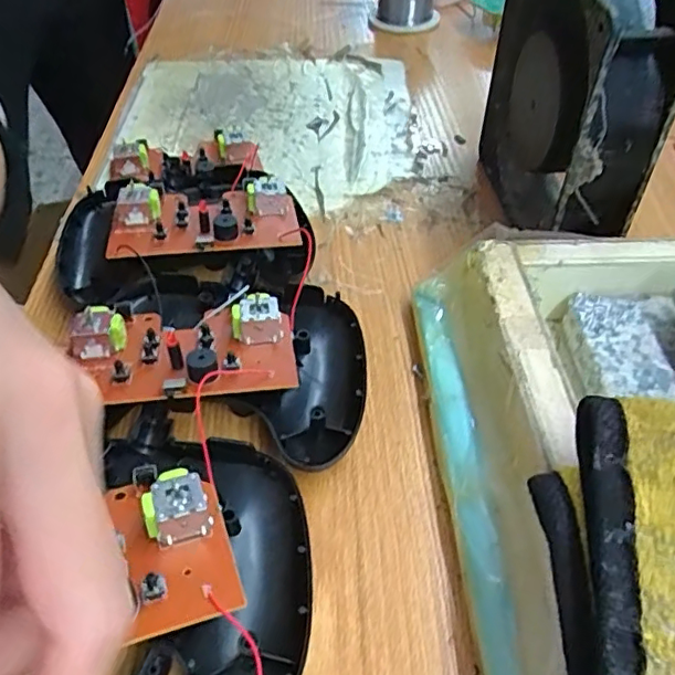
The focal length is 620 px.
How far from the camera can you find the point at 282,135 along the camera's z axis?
1.360 ft

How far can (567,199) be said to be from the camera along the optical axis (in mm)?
291

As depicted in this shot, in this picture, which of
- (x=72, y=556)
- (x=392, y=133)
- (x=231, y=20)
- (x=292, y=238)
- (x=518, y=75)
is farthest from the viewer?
(x=231, y=20)

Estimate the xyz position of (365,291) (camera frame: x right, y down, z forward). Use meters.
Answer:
(0.013, -0.023, 0.307)

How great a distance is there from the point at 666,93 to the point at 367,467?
0.20m

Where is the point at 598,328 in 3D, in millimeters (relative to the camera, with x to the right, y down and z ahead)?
(105, -4, 256)

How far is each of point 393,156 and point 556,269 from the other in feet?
0.55

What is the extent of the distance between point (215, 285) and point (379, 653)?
0.552 feet

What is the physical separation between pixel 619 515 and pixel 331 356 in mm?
137

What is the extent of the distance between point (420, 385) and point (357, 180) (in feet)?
0.53

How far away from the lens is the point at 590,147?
26.8 cm

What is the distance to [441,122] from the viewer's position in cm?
43.2

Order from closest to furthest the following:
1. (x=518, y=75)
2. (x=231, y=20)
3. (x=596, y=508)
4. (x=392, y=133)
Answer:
(x=596, y=508)
(x=518, y=75)
(x=392, y=133)
(x=231, y=20)

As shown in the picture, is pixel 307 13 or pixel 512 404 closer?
pixel 512 404

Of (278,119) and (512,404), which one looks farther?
(278,119)

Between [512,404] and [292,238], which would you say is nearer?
[512,404]

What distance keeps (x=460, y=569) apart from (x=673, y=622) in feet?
0.24

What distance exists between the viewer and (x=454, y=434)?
9.23 inches

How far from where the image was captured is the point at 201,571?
186 mm

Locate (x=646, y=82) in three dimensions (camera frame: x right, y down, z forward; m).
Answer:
(0.130, -0.108, 0.269)

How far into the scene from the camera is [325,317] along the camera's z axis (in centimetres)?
28.0

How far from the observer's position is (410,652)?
19.2cm

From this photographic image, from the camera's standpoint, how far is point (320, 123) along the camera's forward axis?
0.42 m
